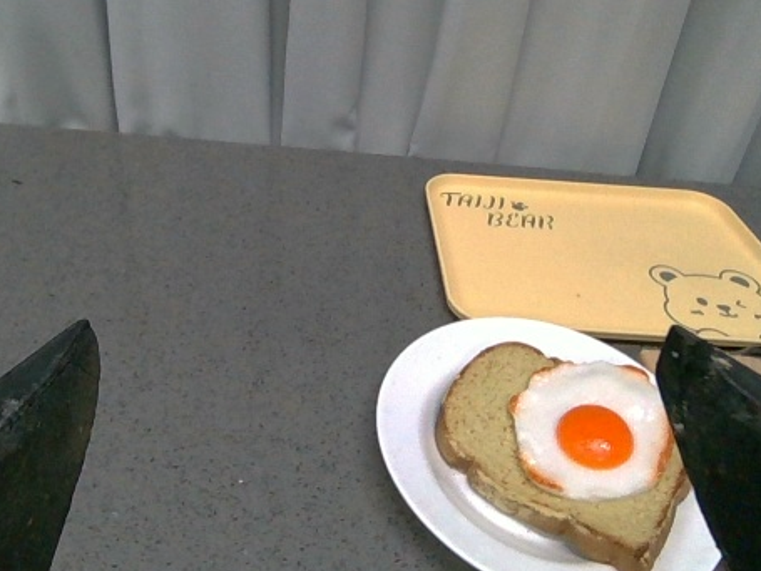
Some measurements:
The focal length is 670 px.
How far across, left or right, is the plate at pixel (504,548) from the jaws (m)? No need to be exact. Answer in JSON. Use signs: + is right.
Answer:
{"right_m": 0.09}
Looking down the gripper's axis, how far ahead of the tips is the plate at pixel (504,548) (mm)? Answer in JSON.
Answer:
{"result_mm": 136}
